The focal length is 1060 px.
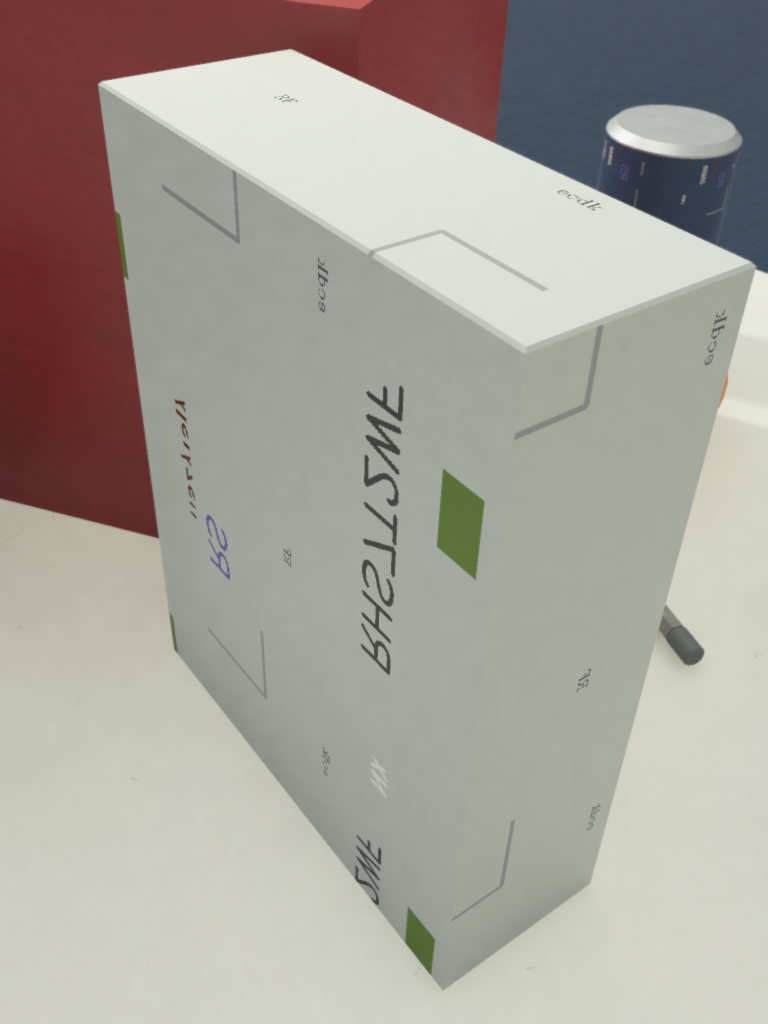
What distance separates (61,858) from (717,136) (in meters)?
0.430

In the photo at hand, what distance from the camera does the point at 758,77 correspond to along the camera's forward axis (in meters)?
3.105

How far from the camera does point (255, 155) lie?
23.6 centimetres

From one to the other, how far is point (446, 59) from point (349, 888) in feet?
0.967

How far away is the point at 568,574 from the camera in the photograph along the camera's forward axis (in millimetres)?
220

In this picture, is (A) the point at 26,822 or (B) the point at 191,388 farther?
(A) the point at 26,822

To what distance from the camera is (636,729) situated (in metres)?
0.381

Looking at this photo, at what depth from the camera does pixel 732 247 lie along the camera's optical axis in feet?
7.157

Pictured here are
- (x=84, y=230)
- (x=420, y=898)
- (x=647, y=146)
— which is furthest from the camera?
(x=647, y=146)

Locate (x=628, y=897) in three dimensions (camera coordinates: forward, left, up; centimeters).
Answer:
(32.9, -7.6, -11.9)

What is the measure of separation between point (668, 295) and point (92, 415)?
0.946ft

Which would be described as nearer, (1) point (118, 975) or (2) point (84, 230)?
(1) point (118, 975)

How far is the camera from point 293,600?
290 millimetres

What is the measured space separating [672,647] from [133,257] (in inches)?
9.68

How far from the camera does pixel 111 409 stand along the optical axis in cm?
41.9

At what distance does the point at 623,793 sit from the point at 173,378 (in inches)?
7.95

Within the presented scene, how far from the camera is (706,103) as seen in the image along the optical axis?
2.904 metres

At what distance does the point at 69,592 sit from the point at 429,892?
0.691 feet

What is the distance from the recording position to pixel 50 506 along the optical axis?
46.6cm

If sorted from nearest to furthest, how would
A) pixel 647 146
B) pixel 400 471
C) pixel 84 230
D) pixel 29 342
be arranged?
pixel 400 471 < pixel 84 230 < pixel 29 342 < pixel 647 146

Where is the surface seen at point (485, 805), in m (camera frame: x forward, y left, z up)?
(0.255, -0.024, -0.070)

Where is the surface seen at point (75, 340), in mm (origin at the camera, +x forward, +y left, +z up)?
(404, 117, 65)
